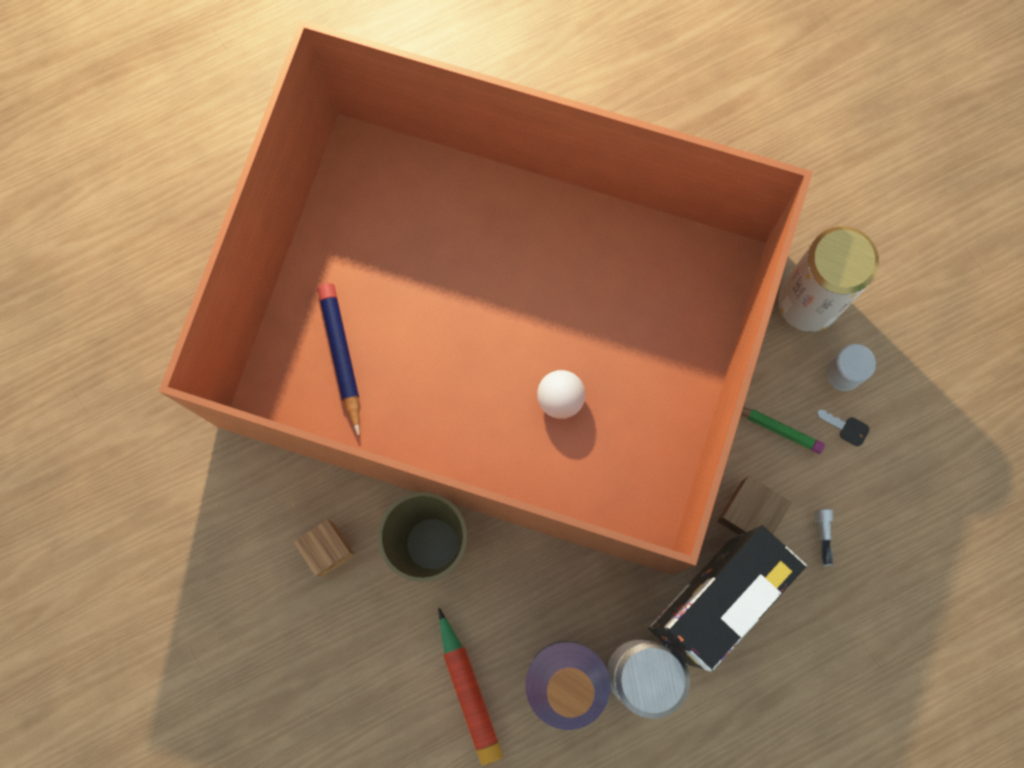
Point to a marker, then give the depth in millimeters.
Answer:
(339, 350), 1073 millimeters

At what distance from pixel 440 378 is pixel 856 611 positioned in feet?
1.288

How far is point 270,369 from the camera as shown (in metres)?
1.087

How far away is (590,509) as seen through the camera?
1.058 m

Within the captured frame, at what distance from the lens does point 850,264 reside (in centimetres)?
95.7

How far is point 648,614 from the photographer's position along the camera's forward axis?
1044mm

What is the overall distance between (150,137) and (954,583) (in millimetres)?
786

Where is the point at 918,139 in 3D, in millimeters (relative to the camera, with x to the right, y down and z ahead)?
(354, -213, 1114)

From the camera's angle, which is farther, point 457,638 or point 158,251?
point 158,251

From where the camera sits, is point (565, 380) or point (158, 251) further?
point (158, 251)

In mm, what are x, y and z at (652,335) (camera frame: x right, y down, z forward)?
(119, -41, 1084)

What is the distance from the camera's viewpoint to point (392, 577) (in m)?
1.055

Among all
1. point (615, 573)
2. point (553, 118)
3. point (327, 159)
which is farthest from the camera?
point (327, 159)

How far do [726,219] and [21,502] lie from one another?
63.8 centimetres

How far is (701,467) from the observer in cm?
102.6

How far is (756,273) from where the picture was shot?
1089mm

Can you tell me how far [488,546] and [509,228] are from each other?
274 mm

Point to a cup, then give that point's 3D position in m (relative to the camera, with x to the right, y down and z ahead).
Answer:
(422, 536), at (-0.074, 0.126, 1.056)

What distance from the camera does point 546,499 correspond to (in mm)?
1061
